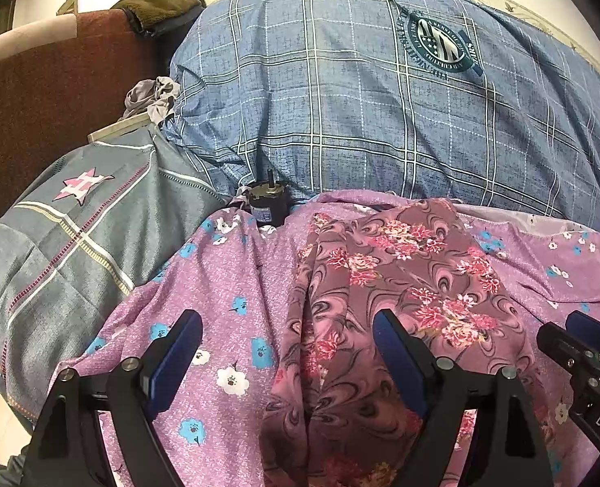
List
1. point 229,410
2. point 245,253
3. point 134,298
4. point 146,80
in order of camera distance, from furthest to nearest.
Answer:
point 146,80 > point 245,253 > point 134,298 > point 229,410

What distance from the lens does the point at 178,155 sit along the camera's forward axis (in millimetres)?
365

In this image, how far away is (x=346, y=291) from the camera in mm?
180

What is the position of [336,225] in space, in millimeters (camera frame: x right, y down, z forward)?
(37, -17, 245)

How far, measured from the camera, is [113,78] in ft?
1.218

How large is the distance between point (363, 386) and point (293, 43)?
0.466m

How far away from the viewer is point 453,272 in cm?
19.8

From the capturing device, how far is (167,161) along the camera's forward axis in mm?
352

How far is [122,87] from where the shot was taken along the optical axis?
40.5cm

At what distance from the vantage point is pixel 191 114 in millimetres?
391

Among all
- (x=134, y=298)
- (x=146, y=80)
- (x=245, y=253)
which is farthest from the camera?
(x=146, y=80)

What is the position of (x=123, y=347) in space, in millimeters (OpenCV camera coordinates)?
(-157, 94, 169)

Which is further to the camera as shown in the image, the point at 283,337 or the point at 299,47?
the point at 299,47

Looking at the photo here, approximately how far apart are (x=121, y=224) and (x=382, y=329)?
0.993 feet

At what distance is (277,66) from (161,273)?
14.41 inches

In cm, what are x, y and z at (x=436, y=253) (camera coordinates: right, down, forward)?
(13.3, 1.0, 21.9)

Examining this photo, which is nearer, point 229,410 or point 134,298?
point 229,410

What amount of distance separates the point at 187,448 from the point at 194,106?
50.0 centimetres

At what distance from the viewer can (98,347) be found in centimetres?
15.8

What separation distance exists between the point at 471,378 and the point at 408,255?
0.171 metres

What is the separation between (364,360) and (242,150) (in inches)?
13.51

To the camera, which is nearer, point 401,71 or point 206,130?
point 401,71

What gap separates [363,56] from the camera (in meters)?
0.302
